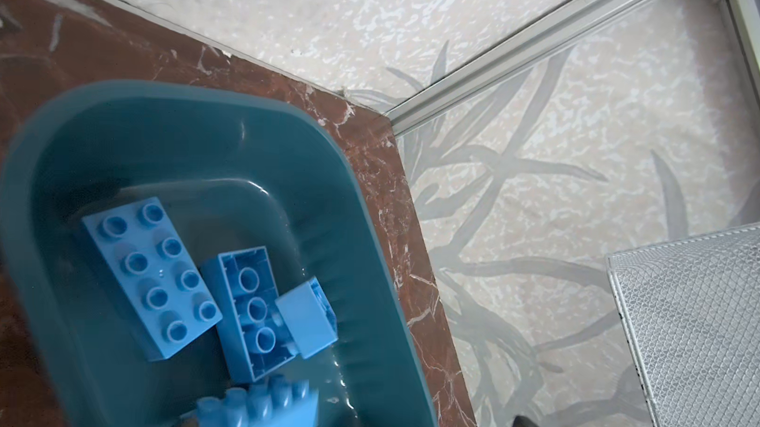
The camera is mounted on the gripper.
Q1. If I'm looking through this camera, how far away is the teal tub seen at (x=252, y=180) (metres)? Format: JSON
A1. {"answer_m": 0.207}

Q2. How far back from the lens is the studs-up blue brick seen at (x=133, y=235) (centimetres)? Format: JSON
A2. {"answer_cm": 13.5}

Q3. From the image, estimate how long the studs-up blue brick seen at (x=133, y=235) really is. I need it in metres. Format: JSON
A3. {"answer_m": 0.061}

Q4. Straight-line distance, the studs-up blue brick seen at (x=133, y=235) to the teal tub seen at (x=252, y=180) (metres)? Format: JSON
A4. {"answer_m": 0.086}

